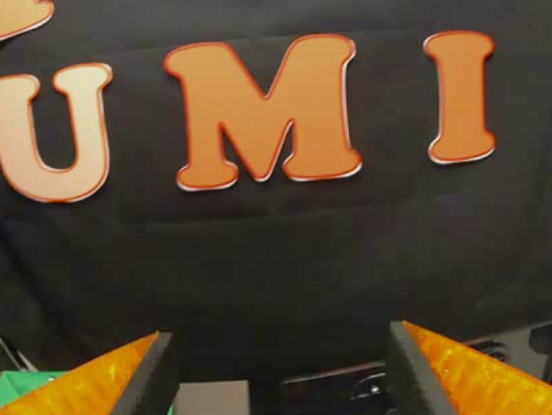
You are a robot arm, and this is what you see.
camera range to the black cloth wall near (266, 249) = 0.984 m
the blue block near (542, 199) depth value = Blue block not found
